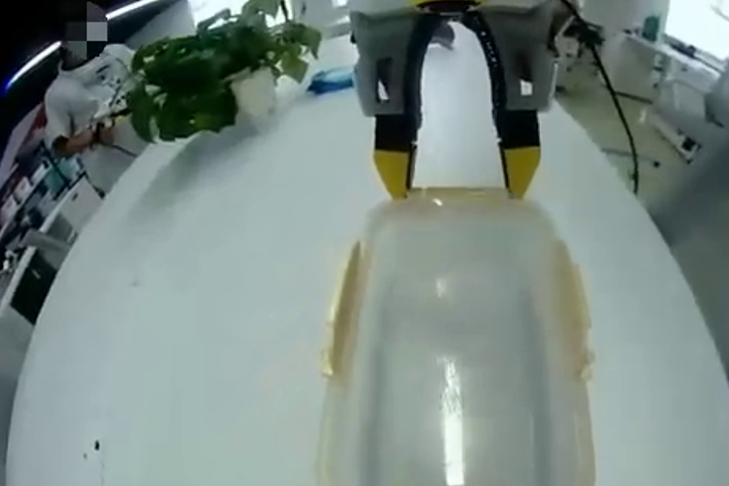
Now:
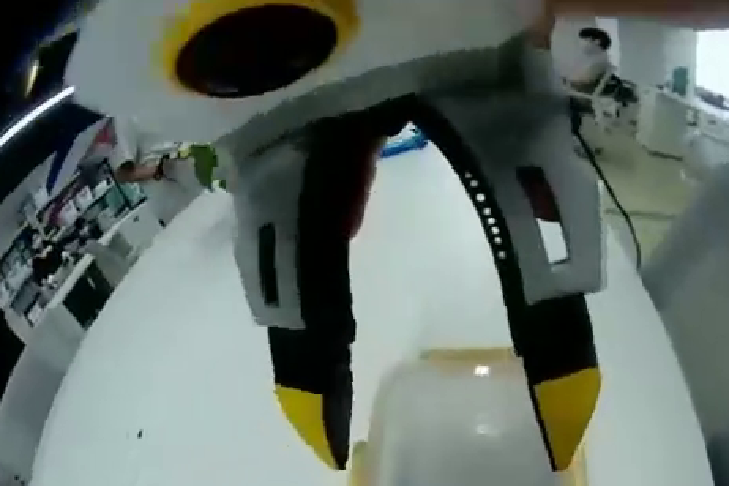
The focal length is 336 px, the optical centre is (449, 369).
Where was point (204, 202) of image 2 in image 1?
[144, 161]
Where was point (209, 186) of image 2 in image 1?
[150, 141]
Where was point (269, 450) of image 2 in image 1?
[248, 443]
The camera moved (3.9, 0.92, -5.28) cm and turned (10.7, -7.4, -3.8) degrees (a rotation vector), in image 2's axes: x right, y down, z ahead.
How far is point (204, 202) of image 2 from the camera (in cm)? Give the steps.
Same point in image 1: (144, 161)
Lens distortion: too large to triangulate
Depth by eye ≈ 76.7 cm
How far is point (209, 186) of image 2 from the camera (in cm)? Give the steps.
Same point in image 1: (150, 141)
Lens distortion: too large to triangulate
Depth by eye ≈ 44.0 cm
